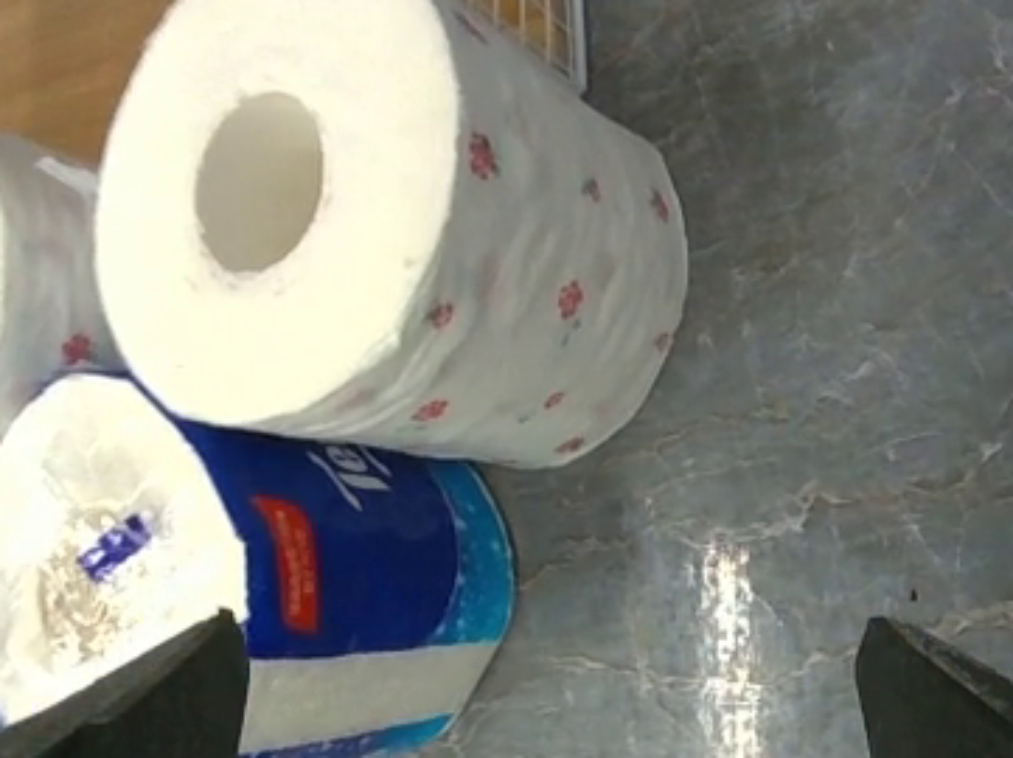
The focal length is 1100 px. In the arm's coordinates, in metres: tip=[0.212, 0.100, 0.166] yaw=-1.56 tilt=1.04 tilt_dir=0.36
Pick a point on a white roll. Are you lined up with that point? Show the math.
White roll: pixel (374, 234)
Spot straight below the gripper: (862, 611)
Error right in the image ≈ -0.063 m
Error up in the image ≈ 0.079 m
Image right, in the arm's axes = (cos(yaw), sin(yaw)) = (cos(-1.56), sin(-1.56)) = (0.011, -1.000)
Image up, in the arm's axes = (-sin(yaw), cos(yaw)) = (1.000, 0.011)
Move = error right * image right + error up * image up = -0.063 * (0.011, -1.000) + 0.079 * (1.000, 0.011) = (0.078, 0.064) m
Goal = tip + move = (0.212, 0.100) + (0.078, 0.064) = (0.290, 0.164) m
Distance to move = sqrt(0.078^2 + 0.064^2) = 0.101 m
Lined up (within 0.02 m)? 0.101 >= 0.02, so no
